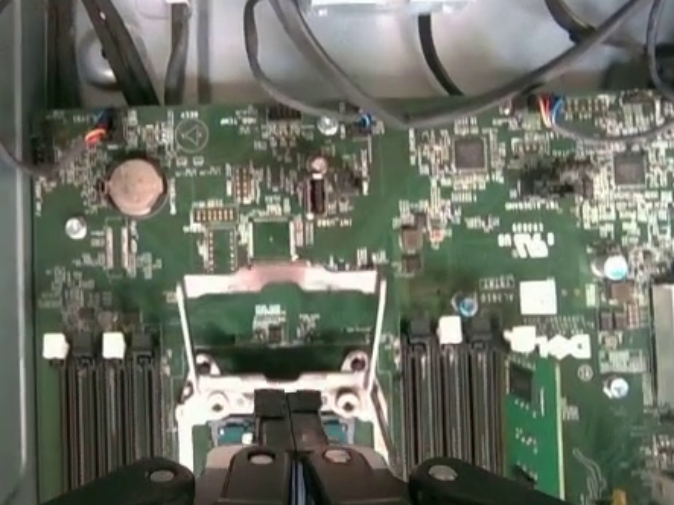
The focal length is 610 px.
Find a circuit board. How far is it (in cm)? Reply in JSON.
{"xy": [489, 253], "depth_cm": 22.0}
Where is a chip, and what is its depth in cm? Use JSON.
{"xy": [469, 149], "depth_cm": 22.1}
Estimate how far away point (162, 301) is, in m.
0.222
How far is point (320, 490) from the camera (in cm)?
10.4
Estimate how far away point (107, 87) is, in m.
0.242
